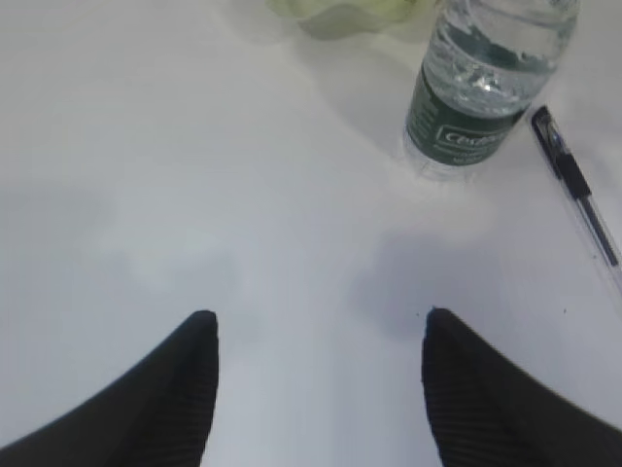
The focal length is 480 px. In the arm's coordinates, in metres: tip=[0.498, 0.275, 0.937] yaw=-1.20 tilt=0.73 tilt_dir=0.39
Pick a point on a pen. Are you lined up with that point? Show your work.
Pen: pixel (574, 184)
Where the gripper would land if lowered straight down: (319, 375)
Offset right in the image ≈ 0.159 m
Offset up in the image ≈ 0.116 m
Image right, in the arm's axes = (cos(yaw), sin(yaw)) = (cos(-1.20), sin(-1.20)) = (0.362, -0.932)
Image up, in the arm's axes = (-sin(yaw), cos(yaw)) = (0.932, 0.362)
Move = offset right × image right + offset up × image up = 0.159 × (0.362, -0.932) + 0.116 × (0.932, 0.362) = (0.166, -0.106) m
New position = tip + move = (0.498, 0.275) + (0.166, -0.106) = (0.664, 0.169) m
Length of the move = √(0.166² + (-0.106)²) = 0.197 m
Lined up (within 0.02 m)? 0.197 ≥ 0.02, so no
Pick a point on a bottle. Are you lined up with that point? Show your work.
Bottle: pixel (487, 82)
Where the gripper would land if lowered straight down: (319, 375)
Offset right in the image ≈ 0.074 m
Offset up in the image ≈ 0.120 m
Image right, in the arm's axes = (cos(yaw), sin(yaw)) = (cos(-1.20), sin(-1.20)) = (0.362, -0.932)
Image up, in the arm's axes = (-sin(yaw), cos(yaw)) = (0.932, 0.362)
Move = offset right × image right + offset up × image up = 0.074 × (0.362, -0.932) + 0.120 × (0.932, 0.362) = (0.139, -0.026) m
New position = tip + move = (0.498, 0.275) + (0.139, -0.026) = (0.637, 0.249) m
Length of the move = √(0.139² + (-0.026)²) = 0.141 m
Lined up (within 0.02 m)? 0.141 ≥ 0.02, so no
